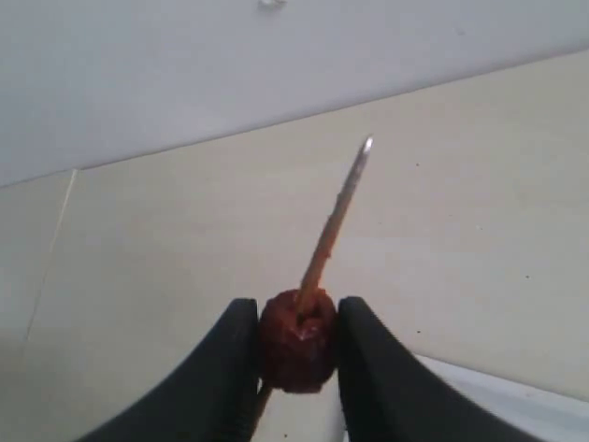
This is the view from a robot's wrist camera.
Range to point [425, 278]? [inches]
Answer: About 11.9 in from the camera.
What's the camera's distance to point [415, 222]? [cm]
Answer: 31.8 cm, roughly.
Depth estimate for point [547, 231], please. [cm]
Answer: Approximately 26.5 cm.
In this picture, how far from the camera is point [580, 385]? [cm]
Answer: Roughly 23.5 cm.
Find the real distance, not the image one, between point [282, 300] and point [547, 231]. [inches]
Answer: It's about 8.3 in.
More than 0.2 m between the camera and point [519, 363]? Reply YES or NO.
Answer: YES.
